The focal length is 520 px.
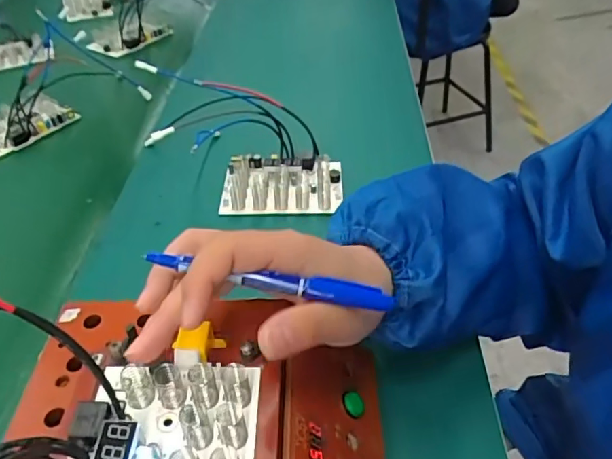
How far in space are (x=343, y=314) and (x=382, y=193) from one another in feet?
0.362

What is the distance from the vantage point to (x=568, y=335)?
0.427m

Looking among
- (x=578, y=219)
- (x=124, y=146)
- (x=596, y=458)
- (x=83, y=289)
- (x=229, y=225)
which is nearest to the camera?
(x=596, y=458)

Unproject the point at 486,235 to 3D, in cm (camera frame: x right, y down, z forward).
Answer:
(13.0, 0.4, 37.6)

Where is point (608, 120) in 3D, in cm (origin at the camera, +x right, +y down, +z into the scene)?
(19.7, -7.1, 33.9)

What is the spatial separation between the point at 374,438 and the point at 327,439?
0.047 meters

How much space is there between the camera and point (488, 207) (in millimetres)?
394

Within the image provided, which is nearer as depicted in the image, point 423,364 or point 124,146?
point 423,364

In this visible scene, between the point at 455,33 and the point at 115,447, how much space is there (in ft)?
5.736

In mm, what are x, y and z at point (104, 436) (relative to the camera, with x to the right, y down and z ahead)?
(-95, 97, 244)

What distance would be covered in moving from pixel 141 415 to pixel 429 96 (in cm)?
246.9

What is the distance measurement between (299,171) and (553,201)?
262mm

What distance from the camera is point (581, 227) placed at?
36.5 centimetres

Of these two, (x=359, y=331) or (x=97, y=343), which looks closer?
(x=359, y=331)

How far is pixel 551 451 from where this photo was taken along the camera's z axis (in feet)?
1.525

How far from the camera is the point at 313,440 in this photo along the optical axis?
0.954 ft

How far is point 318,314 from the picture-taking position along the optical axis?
267mm

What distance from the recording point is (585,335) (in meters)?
0.376

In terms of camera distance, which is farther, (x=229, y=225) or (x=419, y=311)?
(x=229, y=225)

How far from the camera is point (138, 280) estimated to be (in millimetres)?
513

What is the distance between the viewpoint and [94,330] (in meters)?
0.334

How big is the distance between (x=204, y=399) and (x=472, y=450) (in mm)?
190

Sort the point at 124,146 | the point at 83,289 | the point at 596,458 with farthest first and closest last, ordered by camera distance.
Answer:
1. the point at 124,146
2. the point at 83,289
3. the point at 596,458
